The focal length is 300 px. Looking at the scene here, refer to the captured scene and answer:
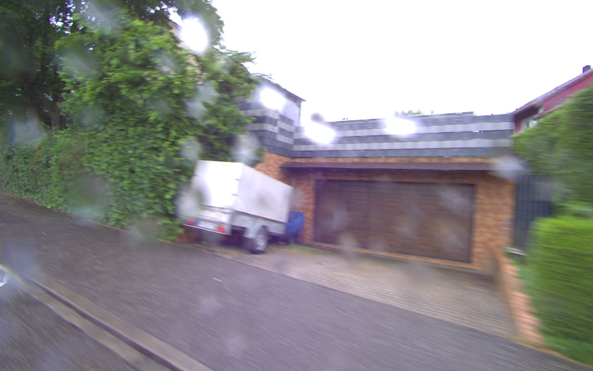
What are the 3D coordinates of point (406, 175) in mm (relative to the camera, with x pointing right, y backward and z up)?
(3036, -8478, 497)

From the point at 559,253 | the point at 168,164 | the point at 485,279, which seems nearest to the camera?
the point at 559,253

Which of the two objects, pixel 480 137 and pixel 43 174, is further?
pixel 43 174

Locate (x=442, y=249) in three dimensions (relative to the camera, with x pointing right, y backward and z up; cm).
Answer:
(390, -823, -144)

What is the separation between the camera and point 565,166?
6162 mm

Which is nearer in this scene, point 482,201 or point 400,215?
point 482,201

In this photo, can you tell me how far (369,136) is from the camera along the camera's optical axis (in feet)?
30.1

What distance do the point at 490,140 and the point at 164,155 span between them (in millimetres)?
7538

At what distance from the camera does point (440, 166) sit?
753 cm

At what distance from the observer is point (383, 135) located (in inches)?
348

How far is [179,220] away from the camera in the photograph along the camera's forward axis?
20.3ft

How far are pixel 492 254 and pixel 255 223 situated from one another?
5.77 meters

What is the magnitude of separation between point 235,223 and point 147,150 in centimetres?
223

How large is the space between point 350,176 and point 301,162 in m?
1.76

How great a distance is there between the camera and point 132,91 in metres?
5.70

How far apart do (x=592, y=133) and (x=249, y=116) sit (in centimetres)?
782

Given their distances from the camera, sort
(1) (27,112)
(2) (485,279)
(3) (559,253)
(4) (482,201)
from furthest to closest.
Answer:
(1) (27,112) → (4) (482,201) → (2) (485,279) → (3) (559,253)

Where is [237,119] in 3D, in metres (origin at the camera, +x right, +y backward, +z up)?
(-1.48, -7.55, 1.77)

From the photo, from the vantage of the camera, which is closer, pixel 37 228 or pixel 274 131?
pixel 37 228

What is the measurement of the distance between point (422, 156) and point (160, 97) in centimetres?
656

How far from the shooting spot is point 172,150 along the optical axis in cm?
585

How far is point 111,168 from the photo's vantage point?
21.2 feet

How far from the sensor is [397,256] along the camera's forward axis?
27.6 feet
